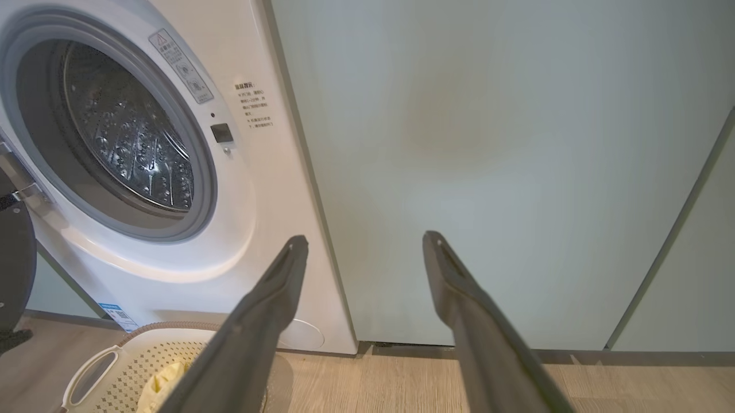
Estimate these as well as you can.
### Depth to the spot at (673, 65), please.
The distance between the lens and the spot at (673, 65) is 22.3 centimeters.

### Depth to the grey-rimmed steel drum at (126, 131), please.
The distance between the lens and the grey-rimmed steel drum at (126, 131) is 43.6 centimeters.

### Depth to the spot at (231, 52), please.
The distance between the lens and the spot at (231, 52) is 26.6 centimeters.

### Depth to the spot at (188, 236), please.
The distance between the lens and the spot at (188, 236) is 45.8 centimeters.

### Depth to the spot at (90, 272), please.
The distance between the lens and the spot at (90, 272) is 53.5 centimeters.

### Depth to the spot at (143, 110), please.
The distance between the lens and the spot at (143, 110) is 40.8 centimeters.

